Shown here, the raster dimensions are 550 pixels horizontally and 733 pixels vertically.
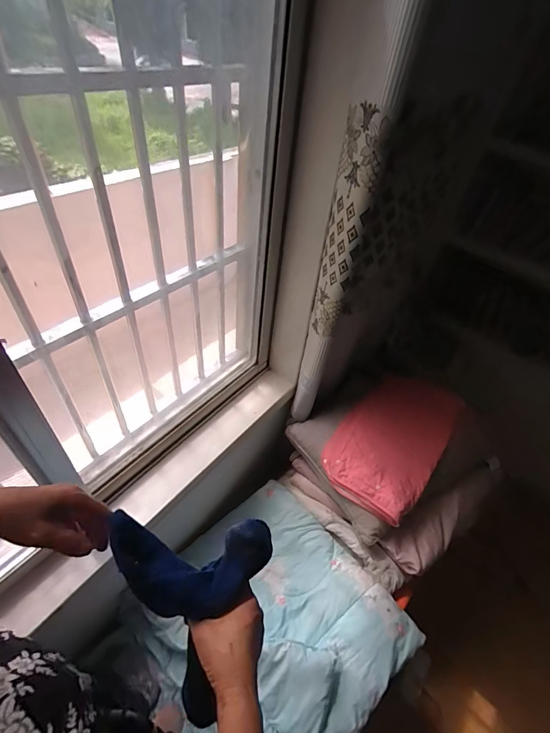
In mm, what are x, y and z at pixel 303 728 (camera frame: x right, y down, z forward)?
(66, 844, 836)

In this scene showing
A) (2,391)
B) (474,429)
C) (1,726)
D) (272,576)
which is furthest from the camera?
(474,429)

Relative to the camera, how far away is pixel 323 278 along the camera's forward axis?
0.90 m

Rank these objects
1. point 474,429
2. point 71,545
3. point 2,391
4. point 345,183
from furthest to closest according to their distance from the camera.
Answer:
point 474,429, point 345,183, point 2,391, point 71,545

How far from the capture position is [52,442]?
65.8cm

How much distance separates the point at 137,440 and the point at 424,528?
92.6 centimetres

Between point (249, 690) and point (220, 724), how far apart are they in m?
0.03

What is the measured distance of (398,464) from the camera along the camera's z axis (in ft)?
3.70

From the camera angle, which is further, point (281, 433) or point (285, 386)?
point (281, 433)

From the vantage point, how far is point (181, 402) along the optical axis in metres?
1.14

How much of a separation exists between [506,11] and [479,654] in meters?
2.11

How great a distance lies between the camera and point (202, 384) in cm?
123.1

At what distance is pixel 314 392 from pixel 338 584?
58.3 centimetres

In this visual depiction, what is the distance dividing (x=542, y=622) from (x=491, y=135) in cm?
189.6

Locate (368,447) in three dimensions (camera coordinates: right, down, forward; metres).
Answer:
(0.299, 0.258, 1.143)

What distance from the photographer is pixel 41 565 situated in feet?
2.57

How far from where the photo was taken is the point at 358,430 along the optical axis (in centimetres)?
116.9

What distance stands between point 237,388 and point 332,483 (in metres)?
0.44

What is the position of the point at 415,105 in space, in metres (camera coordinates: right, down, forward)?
(0.270, -0.502, 0.687)

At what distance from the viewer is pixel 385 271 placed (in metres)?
1.02

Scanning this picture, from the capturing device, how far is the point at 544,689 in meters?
1.32

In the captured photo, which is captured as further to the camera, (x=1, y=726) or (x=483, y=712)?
(x=483, y=712)
